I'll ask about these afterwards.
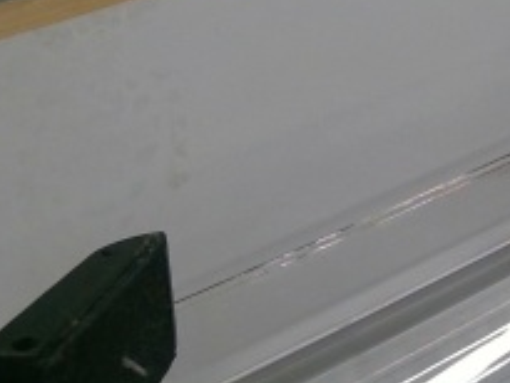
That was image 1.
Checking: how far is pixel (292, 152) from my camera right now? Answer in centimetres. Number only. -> 31.5
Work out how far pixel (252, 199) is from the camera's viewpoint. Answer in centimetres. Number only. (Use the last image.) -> 30.0
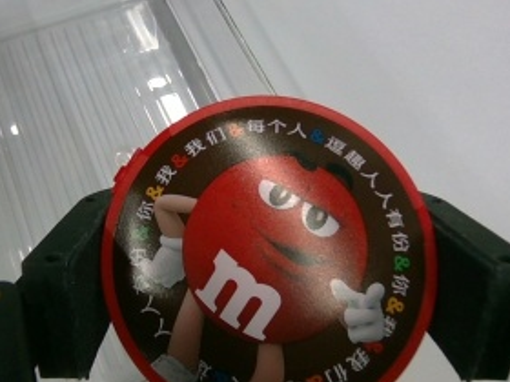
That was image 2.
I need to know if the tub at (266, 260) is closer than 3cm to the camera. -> Nope.
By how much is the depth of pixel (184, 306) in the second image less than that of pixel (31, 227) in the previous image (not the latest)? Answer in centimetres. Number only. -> 24.5
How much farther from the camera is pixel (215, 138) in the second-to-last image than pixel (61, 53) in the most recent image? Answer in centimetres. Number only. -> 6.0
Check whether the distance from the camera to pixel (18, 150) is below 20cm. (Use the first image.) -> Nope.
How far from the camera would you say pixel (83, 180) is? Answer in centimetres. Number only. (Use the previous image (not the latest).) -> 32.6
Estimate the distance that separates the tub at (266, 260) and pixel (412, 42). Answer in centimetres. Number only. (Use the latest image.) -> 30.4
